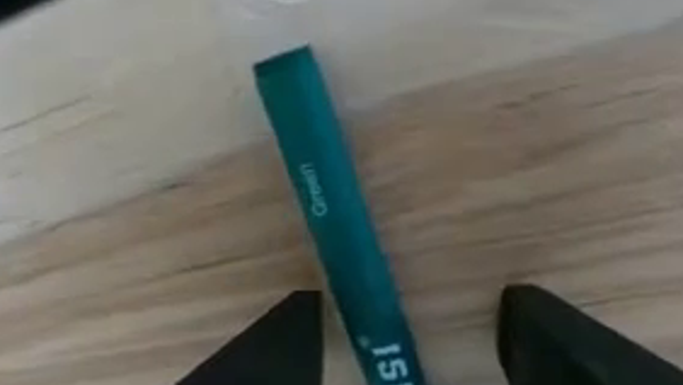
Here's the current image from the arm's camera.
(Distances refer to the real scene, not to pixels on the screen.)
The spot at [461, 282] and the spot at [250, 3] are 1.5 inches apart.
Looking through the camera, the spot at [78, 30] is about 3.4 inches away.
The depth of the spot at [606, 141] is 3.3 inches.
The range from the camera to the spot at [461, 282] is 3.5 inches.
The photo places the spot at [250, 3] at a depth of 3.3 inches.
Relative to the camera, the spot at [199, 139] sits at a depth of 3.5 inches.
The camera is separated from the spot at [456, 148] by 3.3 inches.
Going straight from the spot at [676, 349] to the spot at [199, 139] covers 2.4 inches.
